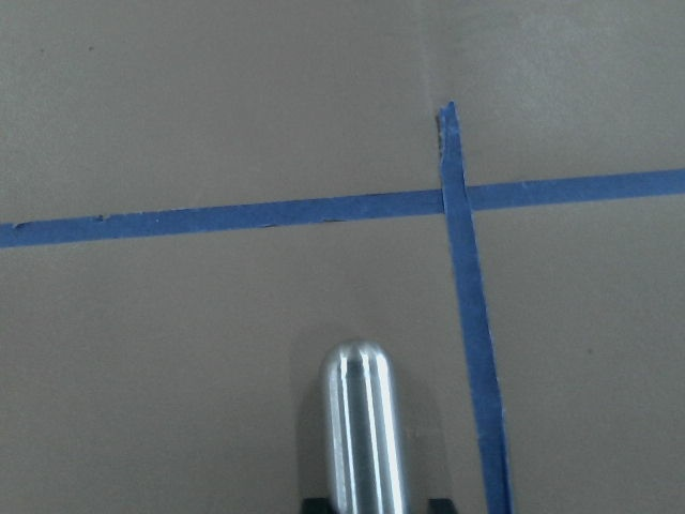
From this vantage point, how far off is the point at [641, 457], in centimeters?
About 16.3 cm.
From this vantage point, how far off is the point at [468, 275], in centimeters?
About 18.1 cm.
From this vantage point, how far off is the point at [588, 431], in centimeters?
About 16.6 cm.
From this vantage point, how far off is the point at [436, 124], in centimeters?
About 19.7 cm.
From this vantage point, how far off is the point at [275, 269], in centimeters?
About 18.3 cm.
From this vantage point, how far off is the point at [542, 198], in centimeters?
About 18.8 cm.
